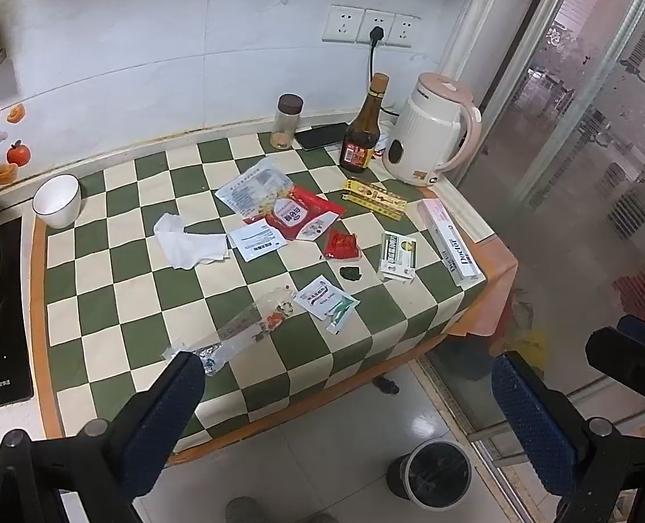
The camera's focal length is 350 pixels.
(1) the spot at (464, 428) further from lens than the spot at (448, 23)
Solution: yes
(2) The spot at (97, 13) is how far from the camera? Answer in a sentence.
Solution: The camera is 36.8 cm from the spot at (97, 13).
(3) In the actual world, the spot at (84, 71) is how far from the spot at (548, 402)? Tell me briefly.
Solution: approx 71.8 cm
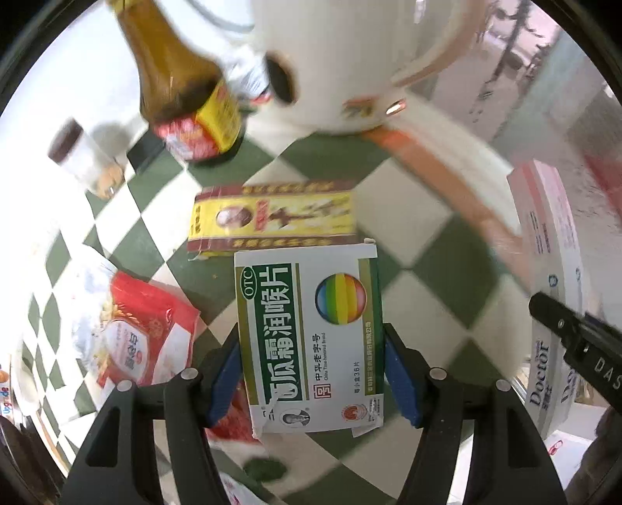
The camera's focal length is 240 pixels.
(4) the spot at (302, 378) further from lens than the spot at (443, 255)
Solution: no
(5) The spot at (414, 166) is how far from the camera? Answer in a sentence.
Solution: The camera is 26.3 cm from the spot at (414, 166).
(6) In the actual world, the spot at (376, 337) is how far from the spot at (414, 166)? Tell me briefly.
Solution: approx 24.2 cm
